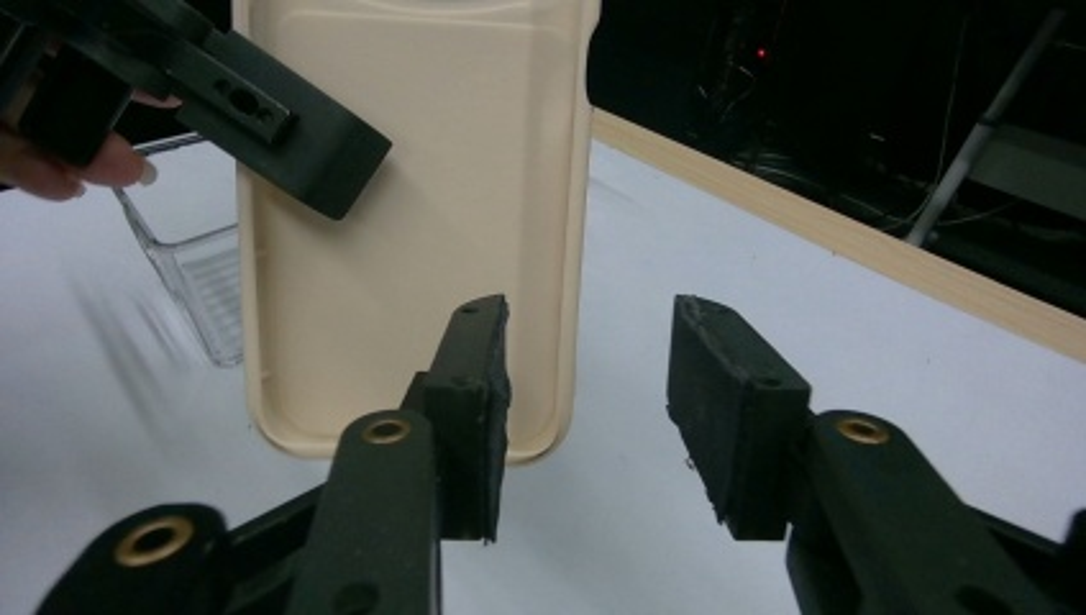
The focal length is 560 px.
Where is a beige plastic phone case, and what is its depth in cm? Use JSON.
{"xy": [457, 73], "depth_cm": 13.6}
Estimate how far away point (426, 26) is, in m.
0.13
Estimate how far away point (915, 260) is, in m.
0.41
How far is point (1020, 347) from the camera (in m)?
0.31
